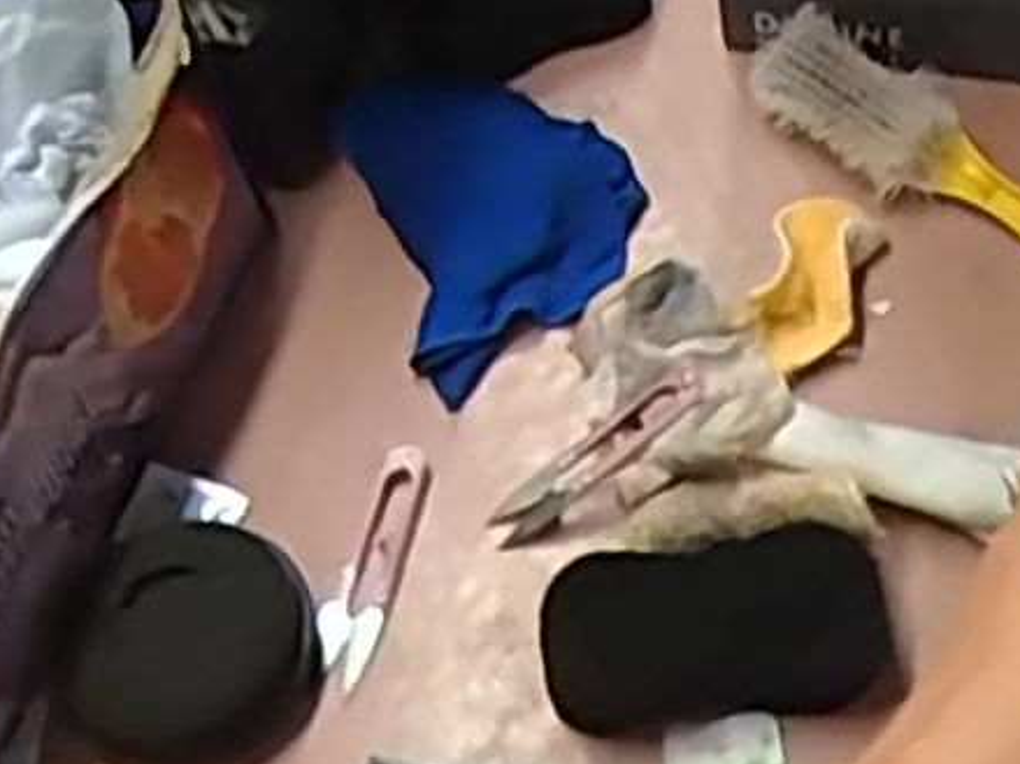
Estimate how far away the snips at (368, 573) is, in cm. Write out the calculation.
Edges: (425, 457), (327, 677)
Actual span ≈ 9.7 cm
Span in pixels = √((425 - 327)² + (677 - 457)²) = 241 px
Focal length ≈ 1700 px
Distance from the camera = focal length · actual span / span in pixels = 1700 · 9.7 / 241 = 68.4 cm
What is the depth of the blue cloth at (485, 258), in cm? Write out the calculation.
Edges: (355, 97), (462, 409)
Actual span ≈ 15.2 cm
Span in pixels = √((462 - 355)² + (409 - 97)²) = 330 px
Distance from the camera = focal length · actual span / span in pixels = 1700 · 15.2 / 330 = 78.3 cm
